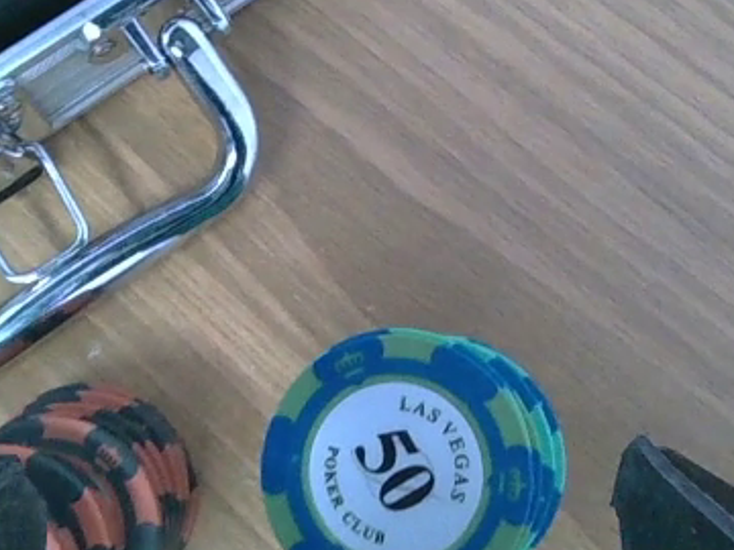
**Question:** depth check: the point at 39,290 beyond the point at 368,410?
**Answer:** Yes.

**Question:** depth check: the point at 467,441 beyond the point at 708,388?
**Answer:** No.

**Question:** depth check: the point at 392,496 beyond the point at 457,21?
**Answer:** No.

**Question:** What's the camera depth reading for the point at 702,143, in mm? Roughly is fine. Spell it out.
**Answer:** One hundred seventy-eight millimetres.

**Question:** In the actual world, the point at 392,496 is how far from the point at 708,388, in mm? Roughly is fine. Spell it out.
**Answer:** Eighty-two millimetres.

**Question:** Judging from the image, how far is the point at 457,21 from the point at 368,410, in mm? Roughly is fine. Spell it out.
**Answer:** One hundred three millimetres.

